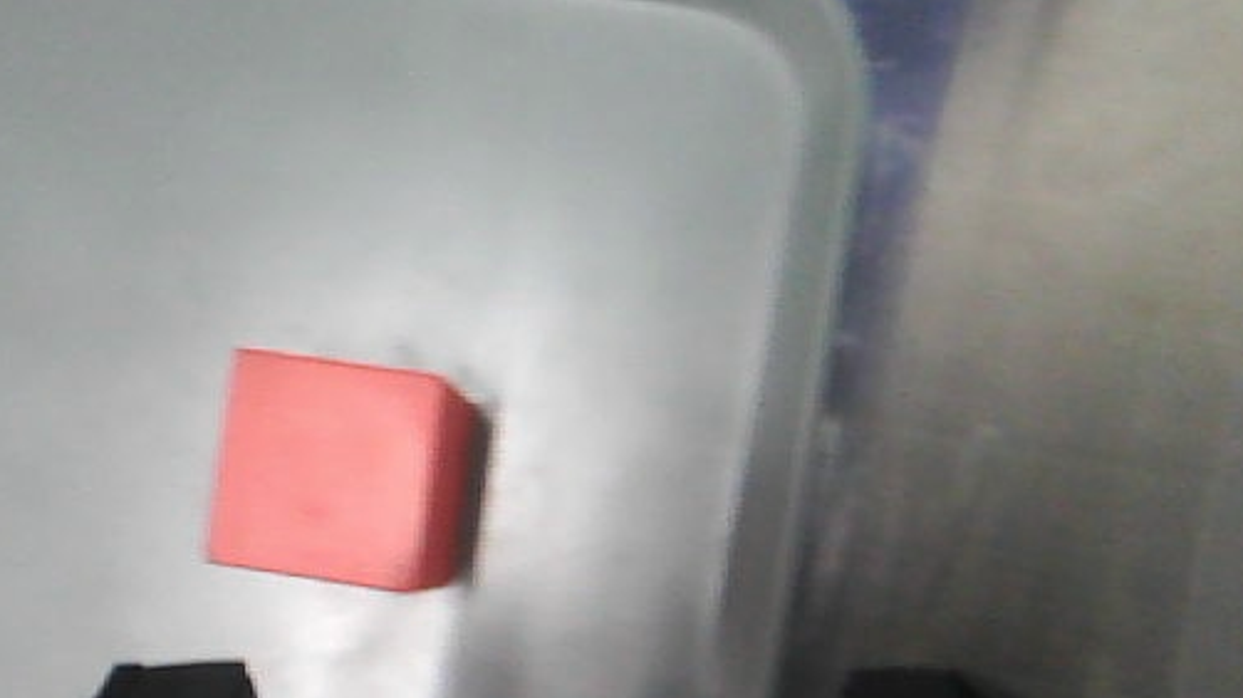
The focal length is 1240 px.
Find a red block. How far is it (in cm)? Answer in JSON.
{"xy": [342, 456], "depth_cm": 20.0}
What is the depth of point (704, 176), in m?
0.24
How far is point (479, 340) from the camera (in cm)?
23.8
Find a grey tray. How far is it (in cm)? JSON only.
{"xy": [107, 134], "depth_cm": 25.1}
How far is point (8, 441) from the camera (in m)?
0.25
